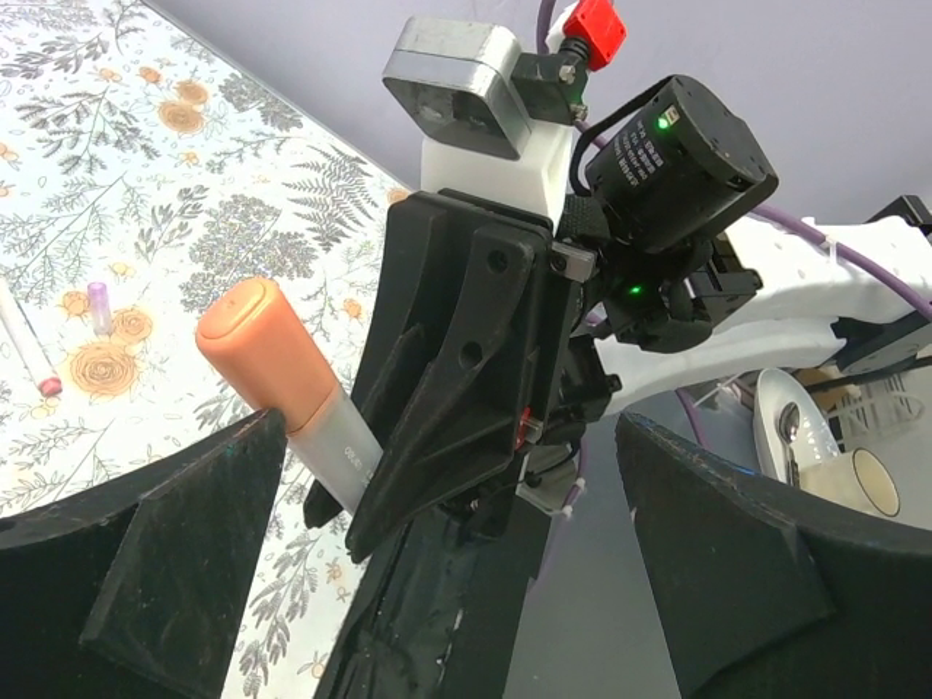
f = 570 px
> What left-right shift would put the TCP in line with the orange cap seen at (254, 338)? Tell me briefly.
4.5 centimeters to the left.
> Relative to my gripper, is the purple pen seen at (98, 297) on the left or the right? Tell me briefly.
The purple pen seen at (98, 297)? left.
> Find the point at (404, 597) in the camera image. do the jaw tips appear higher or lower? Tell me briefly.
The jaw tips are higher in the camera image.
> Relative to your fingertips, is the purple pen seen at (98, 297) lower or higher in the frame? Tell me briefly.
In the frame, the purple pen seen at (98, 297) appears higher than the fingertips.
